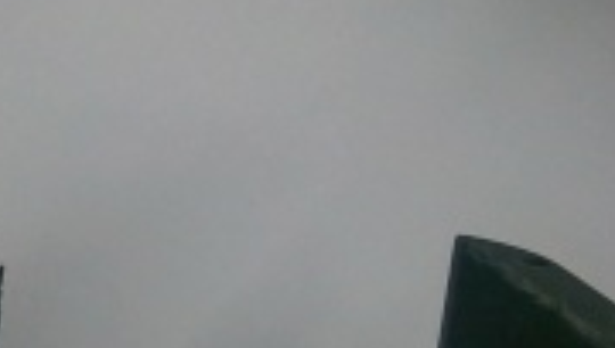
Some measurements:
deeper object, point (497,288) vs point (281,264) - point (281,264)
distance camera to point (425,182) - 24.0 cm
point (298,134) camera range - 24.1 cm
